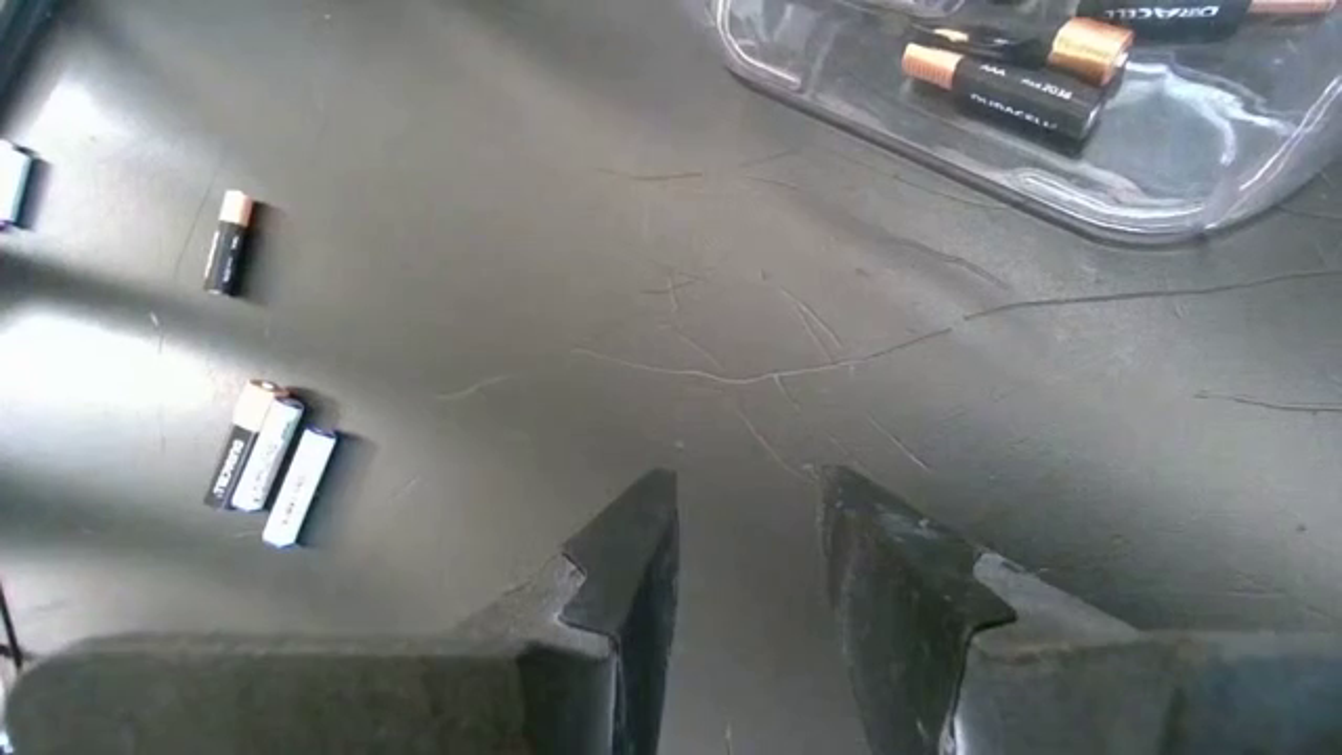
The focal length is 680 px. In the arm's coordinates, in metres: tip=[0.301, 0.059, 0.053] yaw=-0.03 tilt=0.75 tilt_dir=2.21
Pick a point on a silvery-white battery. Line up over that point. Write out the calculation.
Silvery-white battery: pixel (305, 472)
Going straight down, the gripper lands at: (841, 507)
Gap right in the image: about -0.182 m
Gap up in the image: about 0.013 m
Image right, in the arm's axes = (cos(yaw), sin(yaw)) = (cos(-0.03), sin(-0.03)) = (1.000, -0.030)
Image up, in the arm's axes = (-sin(yaw), cos(yaw)) = (0.030, 1.000)
Move = gap right * image right + gap up * image up = -0.182 * (1.000, -0.030) + 0.013 * (0.030, 1.000) = (-0.182, 0.018) m
New position = tip + move = (0.301, 0.059) + (-0.182, 0.018) = (0.119, 0.077) m
Distance to move = sqrt((-0.182)^2 + 0.018^2) = 0.183 m
Lined up already (within 0.02 m)? 0.183 >= 0.02, so no
